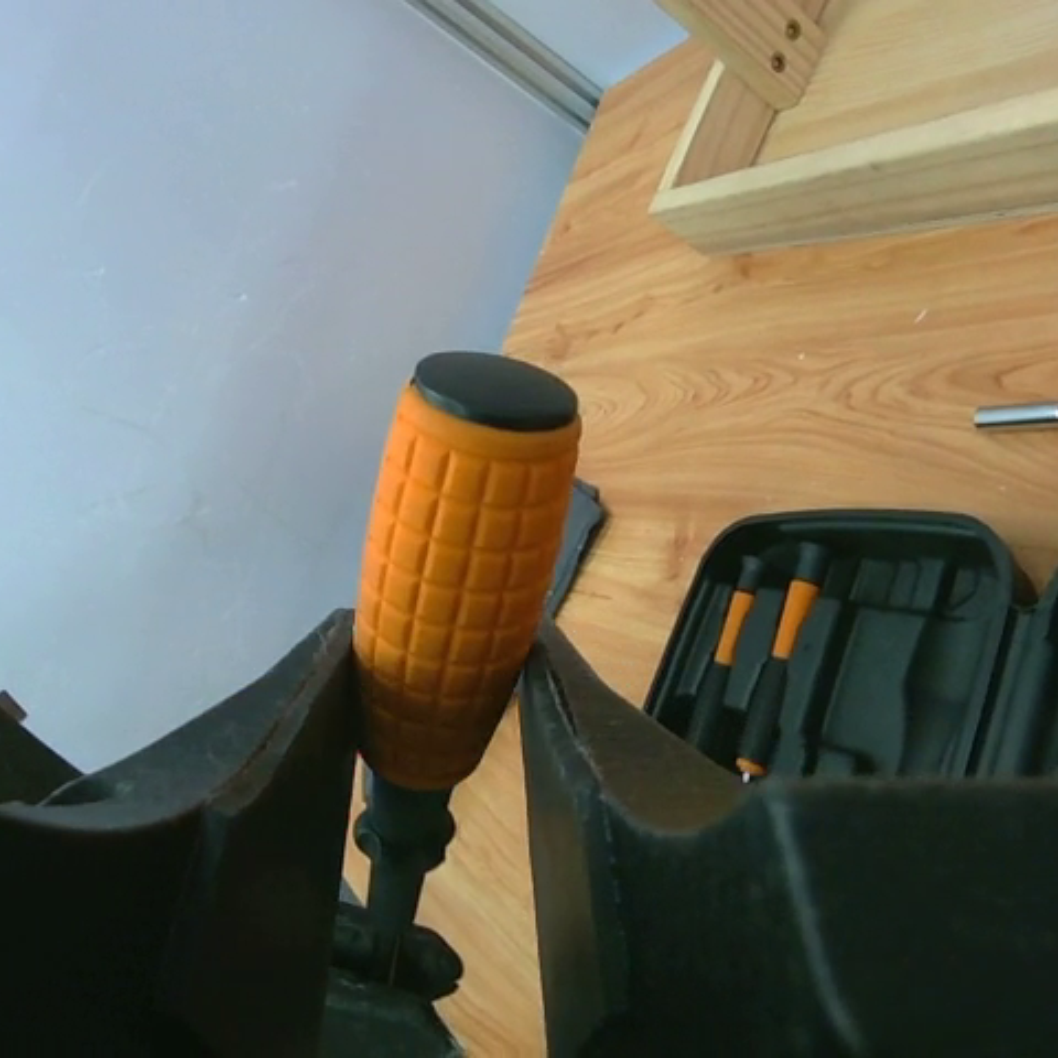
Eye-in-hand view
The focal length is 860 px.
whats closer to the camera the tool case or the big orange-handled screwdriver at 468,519 the big orange-handled screwdriver
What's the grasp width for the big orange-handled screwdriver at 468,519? 0.024 m
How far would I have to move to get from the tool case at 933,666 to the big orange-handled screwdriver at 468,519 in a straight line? 0.251 m
